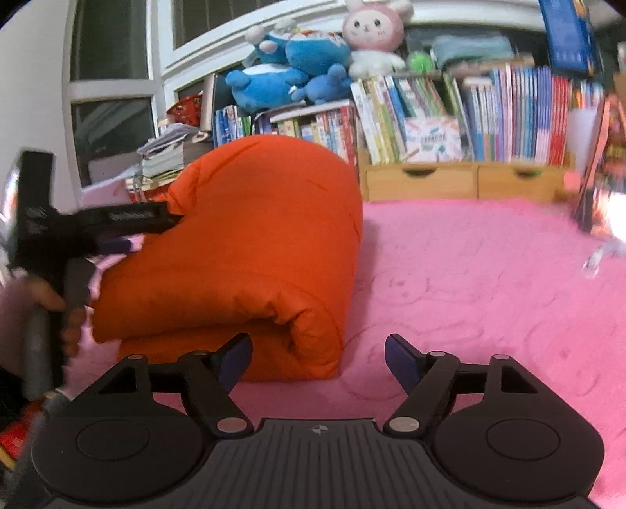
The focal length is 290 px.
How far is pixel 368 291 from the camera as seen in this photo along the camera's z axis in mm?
273

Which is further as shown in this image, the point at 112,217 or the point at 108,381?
the point at 112,217

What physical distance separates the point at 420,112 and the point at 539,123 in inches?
10.86

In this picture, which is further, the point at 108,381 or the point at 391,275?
the point at 391,275

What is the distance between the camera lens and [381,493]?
3.7cm

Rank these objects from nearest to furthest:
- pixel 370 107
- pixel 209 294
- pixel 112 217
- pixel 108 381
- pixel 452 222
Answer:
pixel 108 381, pixel 209 294, pixel 112 217, pixel 452 222, pixel 370 107

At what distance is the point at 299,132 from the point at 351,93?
155 mm

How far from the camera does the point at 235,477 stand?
0.04 meters

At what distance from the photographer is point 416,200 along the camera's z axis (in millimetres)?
566

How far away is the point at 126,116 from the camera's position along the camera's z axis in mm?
731

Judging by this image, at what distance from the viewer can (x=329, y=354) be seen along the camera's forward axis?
154 mm

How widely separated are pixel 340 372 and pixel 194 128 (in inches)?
27.64

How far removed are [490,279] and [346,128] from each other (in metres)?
0.45

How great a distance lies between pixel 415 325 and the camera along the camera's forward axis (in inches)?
8.40

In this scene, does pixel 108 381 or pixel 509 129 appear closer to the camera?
pixel 108 381

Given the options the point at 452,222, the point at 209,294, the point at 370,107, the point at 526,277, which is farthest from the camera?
the point at 370,107

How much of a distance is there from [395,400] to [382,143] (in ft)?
1.93

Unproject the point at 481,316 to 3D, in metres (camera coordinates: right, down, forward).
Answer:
(0.129, 0.037, 0.207)

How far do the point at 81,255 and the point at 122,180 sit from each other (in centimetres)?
73.9

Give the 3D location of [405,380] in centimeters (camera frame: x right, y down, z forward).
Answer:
(3.4, 4.4, 10.7)

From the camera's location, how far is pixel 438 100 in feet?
1.72

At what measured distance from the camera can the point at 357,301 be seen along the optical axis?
0.853ft

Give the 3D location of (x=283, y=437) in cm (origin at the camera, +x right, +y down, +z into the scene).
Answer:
(-0.7, 3.4, 5.2)
